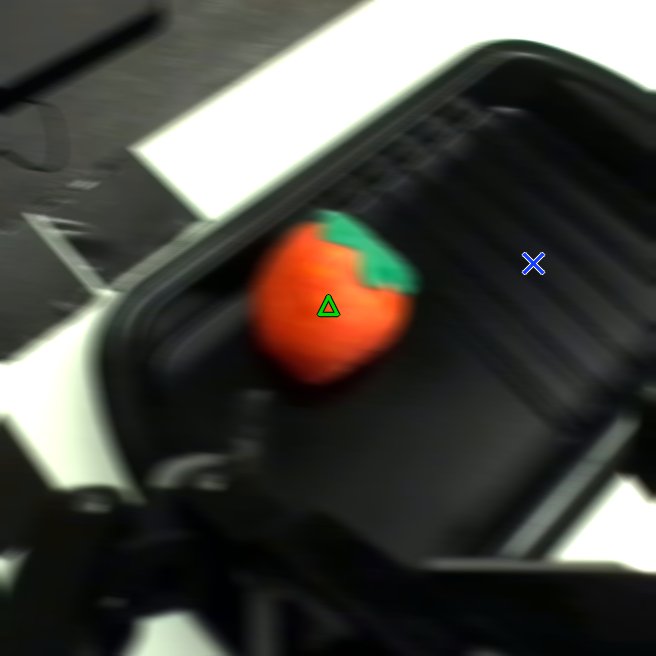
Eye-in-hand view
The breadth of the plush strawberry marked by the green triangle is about 4.8 cm.
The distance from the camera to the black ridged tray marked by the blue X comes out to 26.9 cm.
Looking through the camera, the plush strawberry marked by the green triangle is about 20.9 cm away.
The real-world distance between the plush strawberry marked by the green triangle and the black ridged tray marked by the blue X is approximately 10.5 cm.
